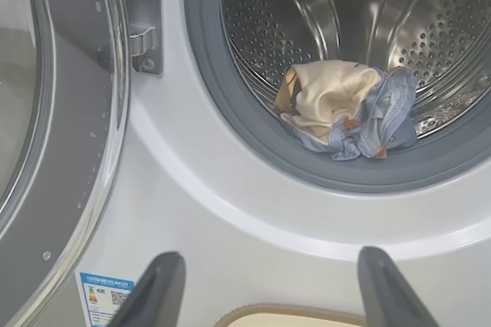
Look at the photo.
**Question:** For a grab at the centre of this view, which way should the robot correct to get the blue garment at pixel (385, 132), right or left?
**Answer:** right

**Question:** If this photo were flipped left-to-right, on which side would the blue garment at pixel (385, 132) appear, left or right?
**Answer:** left

**Question:** If the goal is to get the cream cloth at pixel (333, 83) farther from the photo's vertical midline, should I tap its right or left side?
**Answer:** left

